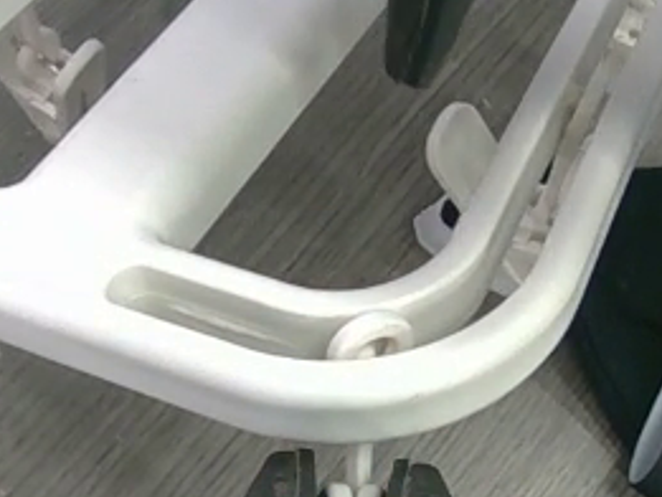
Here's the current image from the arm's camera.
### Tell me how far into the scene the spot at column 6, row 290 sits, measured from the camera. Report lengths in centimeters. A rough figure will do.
Estimated at 15 cm.

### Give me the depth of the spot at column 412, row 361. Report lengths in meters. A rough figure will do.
Approximately 0.13 m.

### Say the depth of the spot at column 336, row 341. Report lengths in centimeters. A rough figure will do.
Somewhere near 14 cm.

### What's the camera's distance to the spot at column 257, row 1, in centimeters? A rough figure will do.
It's roughly 18 cm from the lens.

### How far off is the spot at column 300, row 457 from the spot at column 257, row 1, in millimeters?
Looks like 80 mm.

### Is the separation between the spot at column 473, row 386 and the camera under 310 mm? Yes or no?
Yes

